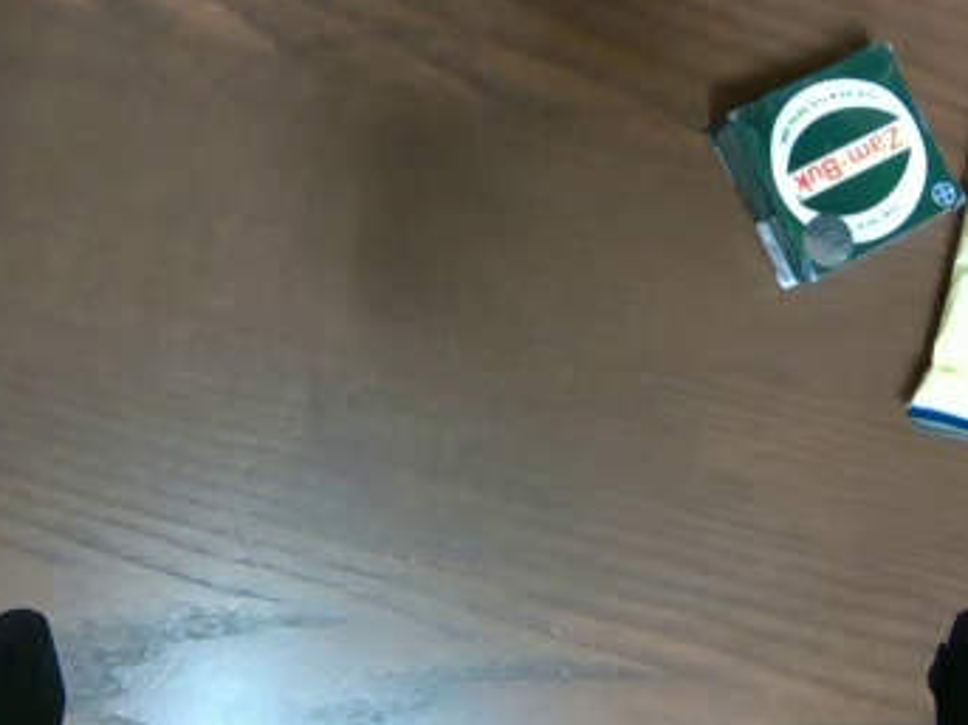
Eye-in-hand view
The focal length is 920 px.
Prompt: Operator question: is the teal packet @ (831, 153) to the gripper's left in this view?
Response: No.

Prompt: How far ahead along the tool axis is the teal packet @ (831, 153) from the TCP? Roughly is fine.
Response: 9in.

